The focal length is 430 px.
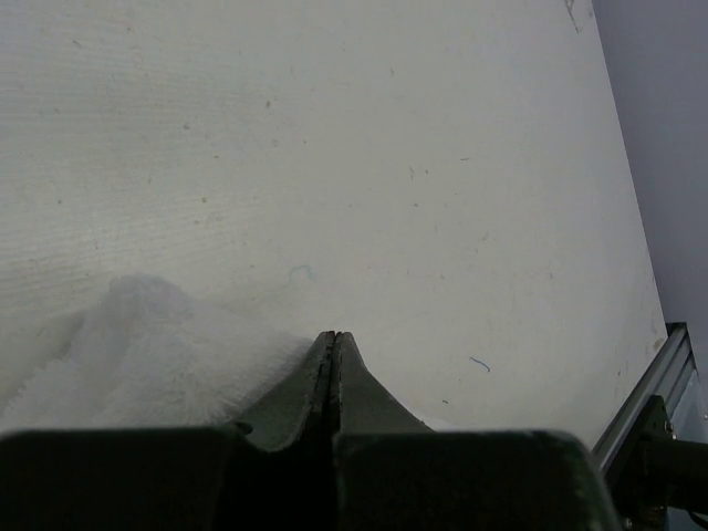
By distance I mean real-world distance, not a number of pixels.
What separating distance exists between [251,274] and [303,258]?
2.9 cm

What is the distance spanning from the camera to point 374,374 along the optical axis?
0.23m

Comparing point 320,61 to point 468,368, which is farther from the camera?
point 468,368

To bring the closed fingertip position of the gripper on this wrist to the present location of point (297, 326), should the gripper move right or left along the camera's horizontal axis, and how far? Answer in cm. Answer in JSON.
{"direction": "left", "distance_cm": 2.1}

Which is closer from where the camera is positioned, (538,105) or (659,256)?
(538,105)

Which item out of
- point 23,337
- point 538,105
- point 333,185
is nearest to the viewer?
point 23,337

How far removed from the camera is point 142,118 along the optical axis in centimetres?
16.5

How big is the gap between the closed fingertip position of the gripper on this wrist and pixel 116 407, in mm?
74

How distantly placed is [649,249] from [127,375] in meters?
0.71

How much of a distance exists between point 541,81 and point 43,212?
1.416 feet

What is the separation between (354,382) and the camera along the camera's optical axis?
0.326ft

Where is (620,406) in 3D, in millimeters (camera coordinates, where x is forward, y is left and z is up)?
(443, -269, -143)

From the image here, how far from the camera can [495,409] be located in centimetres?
29.4

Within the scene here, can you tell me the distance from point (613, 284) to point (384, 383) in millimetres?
368

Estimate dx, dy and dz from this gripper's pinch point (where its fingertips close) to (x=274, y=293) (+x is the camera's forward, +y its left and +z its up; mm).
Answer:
(45, 31, 13)

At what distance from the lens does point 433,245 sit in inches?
10.74

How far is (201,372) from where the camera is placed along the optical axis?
146 millimetres

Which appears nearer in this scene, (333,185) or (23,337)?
(23,337)

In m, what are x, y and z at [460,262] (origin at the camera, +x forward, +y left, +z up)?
(0.291, -0.067, 0.004)

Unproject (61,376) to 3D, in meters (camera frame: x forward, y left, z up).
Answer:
(0.138, 0.097, -0.035)

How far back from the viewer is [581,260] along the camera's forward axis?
1.394 feet

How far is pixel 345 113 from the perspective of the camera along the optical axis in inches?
9.35

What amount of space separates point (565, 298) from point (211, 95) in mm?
339

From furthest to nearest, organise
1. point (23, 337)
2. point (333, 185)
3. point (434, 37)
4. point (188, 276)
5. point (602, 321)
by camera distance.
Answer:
point (602, 321), point (434, 37), point (333, 185), point (188, 276), point (23, 337)

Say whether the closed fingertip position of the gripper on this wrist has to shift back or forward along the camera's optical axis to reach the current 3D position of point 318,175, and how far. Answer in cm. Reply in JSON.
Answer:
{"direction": "forward", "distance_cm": 7.1}

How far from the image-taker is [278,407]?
0.09m

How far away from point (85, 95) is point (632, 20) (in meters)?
0.69
